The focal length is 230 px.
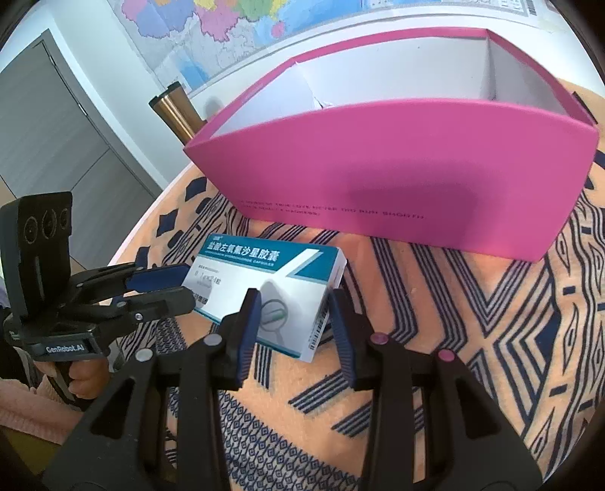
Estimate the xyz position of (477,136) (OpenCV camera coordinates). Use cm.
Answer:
(7.4, -4.0, 6.5)

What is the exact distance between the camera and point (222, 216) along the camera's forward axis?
283 millimetres

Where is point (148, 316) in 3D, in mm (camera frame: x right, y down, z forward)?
(-89, 49, 117)

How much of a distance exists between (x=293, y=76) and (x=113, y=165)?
1317 millimetres

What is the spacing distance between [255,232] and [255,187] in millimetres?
58

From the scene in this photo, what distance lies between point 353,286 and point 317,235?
2.35 inches

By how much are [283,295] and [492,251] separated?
137 millimetres

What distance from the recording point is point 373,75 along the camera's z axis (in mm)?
251

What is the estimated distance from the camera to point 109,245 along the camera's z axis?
107.8 cm

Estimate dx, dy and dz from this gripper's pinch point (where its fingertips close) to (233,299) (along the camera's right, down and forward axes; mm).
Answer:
(-38, 2, 8)

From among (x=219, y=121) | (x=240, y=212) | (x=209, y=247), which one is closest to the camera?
(x=209, y=247)

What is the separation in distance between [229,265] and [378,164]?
11.3 centimetres

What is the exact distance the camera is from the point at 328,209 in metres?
0.167

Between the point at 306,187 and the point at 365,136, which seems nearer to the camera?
the point at 365,136

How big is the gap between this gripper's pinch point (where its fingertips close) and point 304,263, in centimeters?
2.3

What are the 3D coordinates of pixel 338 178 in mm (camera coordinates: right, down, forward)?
(27, -35, 133)

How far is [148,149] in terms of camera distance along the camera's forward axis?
3.483 feet

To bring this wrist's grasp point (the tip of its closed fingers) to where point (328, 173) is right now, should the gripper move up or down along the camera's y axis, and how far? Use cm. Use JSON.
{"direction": "up", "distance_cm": 7.4}

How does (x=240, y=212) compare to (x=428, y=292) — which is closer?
(x=428, y=292)

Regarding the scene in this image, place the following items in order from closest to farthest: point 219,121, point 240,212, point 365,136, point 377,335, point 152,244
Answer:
point 377,335 < point 365,136 < point 219,121 < point 240,212 < point 152,244

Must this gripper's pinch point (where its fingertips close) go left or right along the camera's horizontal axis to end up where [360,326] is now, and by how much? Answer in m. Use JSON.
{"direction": "right", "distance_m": 0.026}

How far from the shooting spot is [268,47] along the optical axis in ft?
1.065

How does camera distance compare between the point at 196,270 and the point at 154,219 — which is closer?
the point at 196,270

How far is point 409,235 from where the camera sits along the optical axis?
0.474 feet

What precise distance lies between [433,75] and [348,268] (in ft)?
0.898

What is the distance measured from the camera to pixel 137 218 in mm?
1223

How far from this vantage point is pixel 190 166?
1.661 ft
